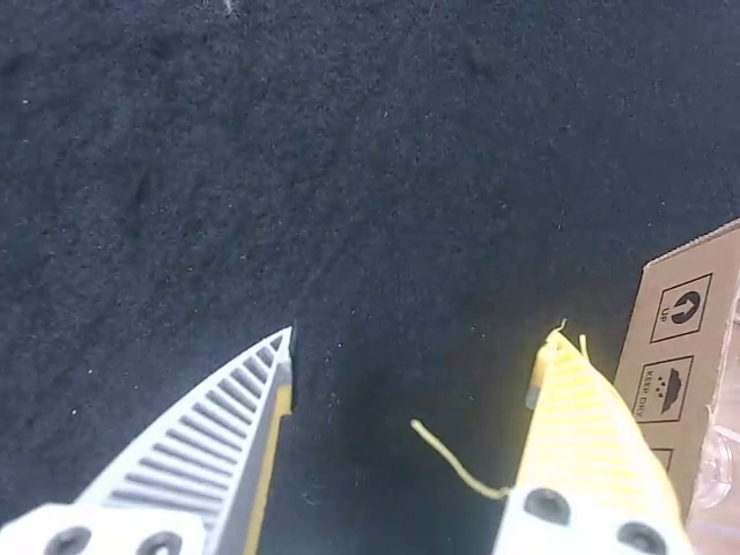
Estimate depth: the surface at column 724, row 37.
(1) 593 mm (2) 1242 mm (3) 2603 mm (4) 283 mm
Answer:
(4)
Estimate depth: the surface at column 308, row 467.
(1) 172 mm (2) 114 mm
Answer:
(1)
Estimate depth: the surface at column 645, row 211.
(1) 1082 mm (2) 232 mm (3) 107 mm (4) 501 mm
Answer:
(2)
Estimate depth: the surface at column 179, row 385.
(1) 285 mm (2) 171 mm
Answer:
(2)
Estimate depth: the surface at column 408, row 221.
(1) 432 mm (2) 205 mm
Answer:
(2)
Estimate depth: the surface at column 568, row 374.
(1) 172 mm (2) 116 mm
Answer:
(2)
